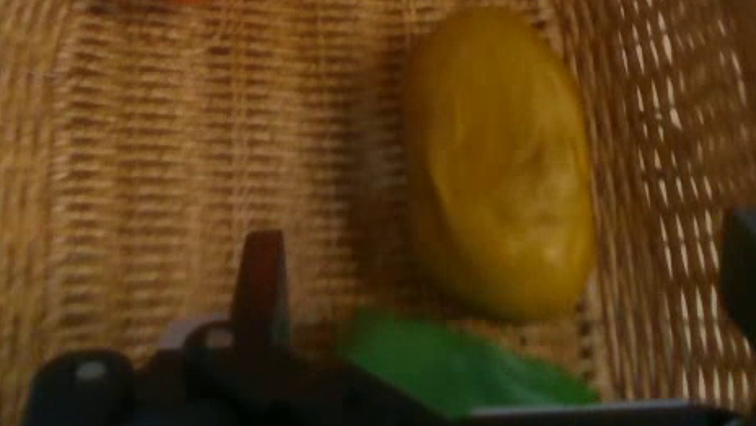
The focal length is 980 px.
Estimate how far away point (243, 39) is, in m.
0.334
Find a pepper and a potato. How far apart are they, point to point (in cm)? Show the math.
Pepper: at (453, 366), depth ≈ 24.5 cm
Potato: at (499, 165), depth ≈ 26.8 cm
Offset in the image plane ≈ 5.0 cm
Depth offset = 26.8 − 24.5 = 2.3 cm
Distance = √(offset in the image plane² + depth offset²) = √(5.0² + 2.3²) = 5.5 cm
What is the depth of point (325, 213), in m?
0.316
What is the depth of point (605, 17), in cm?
33.4
